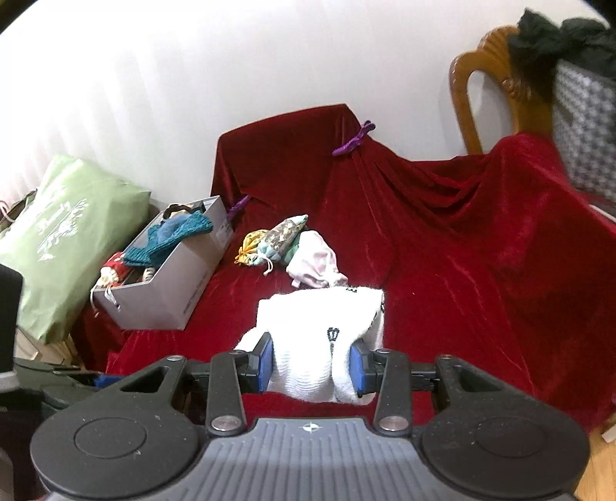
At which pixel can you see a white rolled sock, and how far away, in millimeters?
[327,324], 122 millimeters

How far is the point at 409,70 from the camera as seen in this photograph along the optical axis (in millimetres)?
418

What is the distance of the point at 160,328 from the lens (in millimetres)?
492

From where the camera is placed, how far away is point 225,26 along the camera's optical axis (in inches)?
15.83

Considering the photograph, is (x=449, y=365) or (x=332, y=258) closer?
(x=449, y=365)

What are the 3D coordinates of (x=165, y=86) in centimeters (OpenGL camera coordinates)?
(-31.5, 39.8, -48.7)

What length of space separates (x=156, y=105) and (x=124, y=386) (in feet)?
2.21

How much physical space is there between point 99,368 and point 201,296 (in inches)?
11.77

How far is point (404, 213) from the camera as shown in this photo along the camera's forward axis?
0.49 m

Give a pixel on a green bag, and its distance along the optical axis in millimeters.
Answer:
(66, 235), 453 millimeters

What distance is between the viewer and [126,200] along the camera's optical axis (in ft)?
1.97

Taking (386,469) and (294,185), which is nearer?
(386,469)

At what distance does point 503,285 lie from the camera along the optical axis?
0.36m

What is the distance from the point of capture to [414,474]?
0.127ft

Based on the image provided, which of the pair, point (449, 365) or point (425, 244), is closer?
point (449, 365)

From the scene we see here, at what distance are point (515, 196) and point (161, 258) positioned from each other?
612 mm

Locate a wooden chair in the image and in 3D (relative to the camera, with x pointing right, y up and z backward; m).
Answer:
(530, 110), at (0.426, 0.296, -0.362)

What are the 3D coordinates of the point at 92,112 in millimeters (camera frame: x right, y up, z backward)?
(-577, 411, -521)

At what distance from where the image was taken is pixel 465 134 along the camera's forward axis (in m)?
0.40

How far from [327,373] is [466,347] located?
28.7cm
